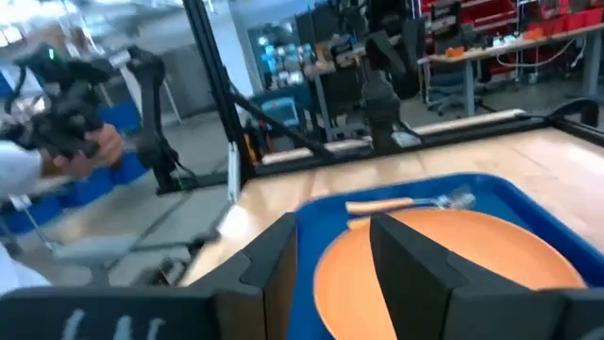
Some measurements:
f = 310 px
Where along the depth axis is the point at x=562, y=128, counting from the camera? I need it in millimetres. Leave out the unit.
624

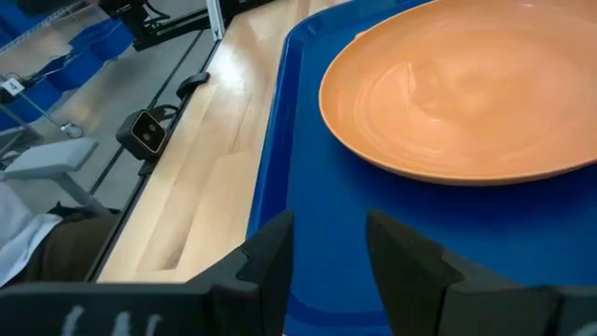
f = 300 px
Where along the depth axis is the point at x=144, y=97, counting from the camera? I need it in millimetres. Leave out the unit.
2353

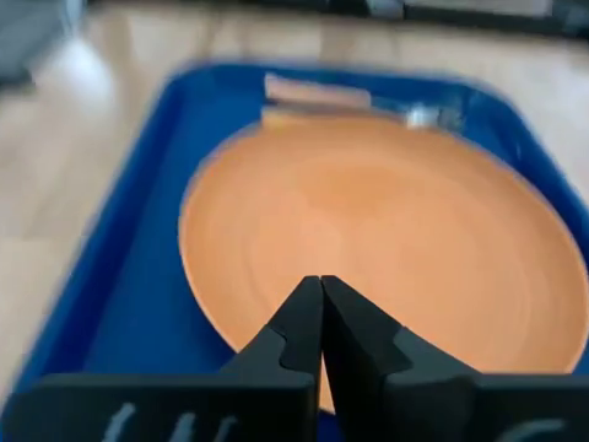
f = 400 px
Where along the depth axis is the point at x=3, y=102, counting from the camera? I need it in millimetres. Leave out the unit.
361

